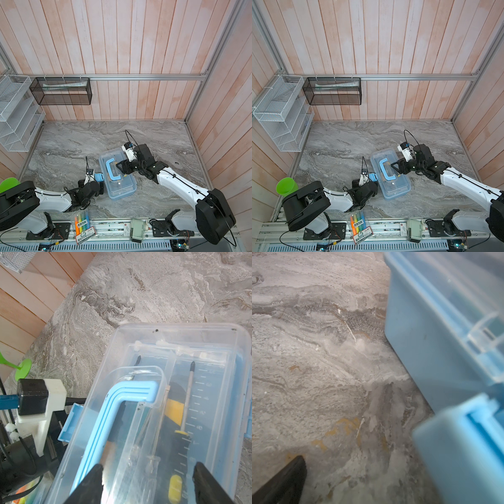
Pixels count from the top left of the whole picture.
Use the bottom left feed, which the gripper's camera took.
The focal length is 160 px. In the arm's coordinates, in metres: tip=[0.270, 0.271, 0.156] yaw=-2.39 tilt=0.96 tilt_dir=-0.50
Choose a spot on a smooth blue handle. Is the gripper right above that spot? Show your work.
Smooth blue handle: pixel (104, 420)
Spot straight below the gripper: (188, 463)
Offset right in the picture ≈ -0.057 m
Offset up in the picture ≈ 0.040 m
Picture right, in the arm's axes = (cos(yaw), sin(yaw)) = (cos(-2.39), sin(-2.39)) = (-0.731, -0.683)
Picture up, in the arm's axes = (-sin(yaw), cos(yaw)) = (0.683, -0.731)
Move = offset right × picture right + offset up × picture up = -0.057 × (-0.731, -0.683) + 0.040 × (0.683, -0.731) = (0.069, 0.010) m
Goal = tip + move = (0.270, 0.271) + (0.069, 0.010) = (0.339, 0.281) m
Length of the move = √(0.069² + 0.010²) = 0.070 m
Lined up (within 0.02 m)? 0.070 ≥ 0.02, so no
